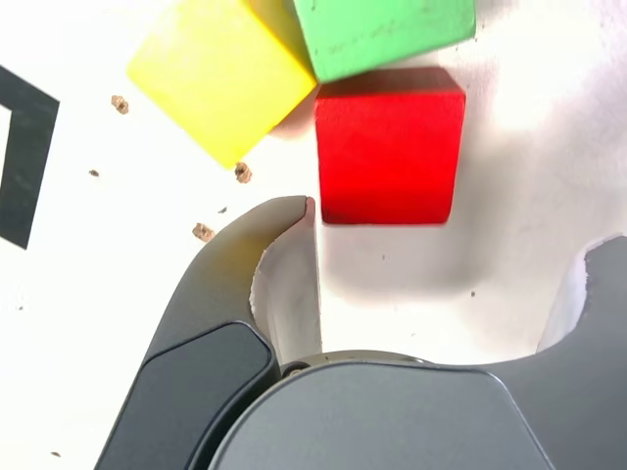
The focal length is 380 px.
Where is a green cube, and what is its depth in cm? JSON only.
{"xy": [354, 36], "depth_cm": 9.4}
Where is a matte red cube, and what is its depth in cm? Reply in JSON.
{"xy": [388, 124], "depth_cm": 10.2}
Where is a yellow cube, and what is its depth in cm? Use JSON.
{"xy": [225, 66], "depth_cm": 10.2}
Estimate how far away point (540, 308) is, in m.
0.181
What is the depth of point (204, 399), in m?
0.061
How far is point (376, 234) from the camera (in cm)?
17.1
